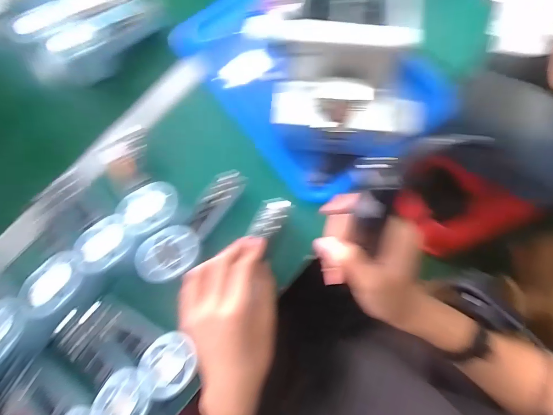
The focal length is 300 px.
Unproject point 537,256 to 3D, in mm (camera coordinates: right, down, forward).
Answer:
(803, 150, 931)

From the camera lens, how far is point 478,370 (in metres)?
0.32

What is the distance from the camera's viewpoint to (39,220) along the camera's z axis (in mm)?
420

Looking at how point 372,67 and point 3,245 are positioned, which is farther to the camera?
point 3,245

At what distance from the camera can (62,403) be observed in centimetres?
33.8

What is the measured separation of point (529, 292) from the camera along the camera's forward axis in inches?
37.89

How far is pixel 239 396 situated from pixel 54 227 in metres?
0.30

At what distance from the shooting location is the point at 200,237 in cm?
37.2

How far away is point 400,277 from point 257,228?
169 mm

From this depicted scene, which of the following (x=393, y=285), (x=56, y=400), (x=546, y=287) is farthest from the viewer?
(x=546, y=287)

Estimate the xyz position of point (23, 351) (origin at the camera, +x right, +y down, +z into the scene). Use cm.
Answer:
(-29.4, 16.7, 35.2)

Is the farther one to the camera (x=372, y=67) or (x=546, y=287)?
(x=546, y=287)

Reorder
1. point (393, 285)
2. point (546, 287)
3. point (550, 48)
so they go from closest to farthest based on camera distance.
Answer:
point (393, 285)
point (550, 48)
point (546, 287)

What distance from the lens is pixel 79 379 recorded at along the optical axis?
347mm

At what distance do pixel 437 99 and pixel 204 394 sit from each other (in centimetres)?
48.1

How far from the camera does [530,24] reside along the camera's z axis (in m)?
0.42

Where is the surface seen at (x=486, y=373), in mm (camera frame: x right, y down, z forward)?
(219, 174, 317)

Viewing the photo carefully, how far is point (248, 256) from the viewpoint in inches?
13.49

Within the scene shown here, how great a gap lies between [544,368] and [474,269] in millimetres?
890

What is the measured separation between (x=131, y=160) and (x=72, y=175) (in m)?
0.09

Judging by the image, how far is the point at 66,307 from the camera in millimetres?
356

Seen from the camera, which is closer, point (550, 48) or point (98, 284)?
point (98, 284)

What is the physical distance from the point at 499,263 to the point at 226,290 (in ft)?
3.54
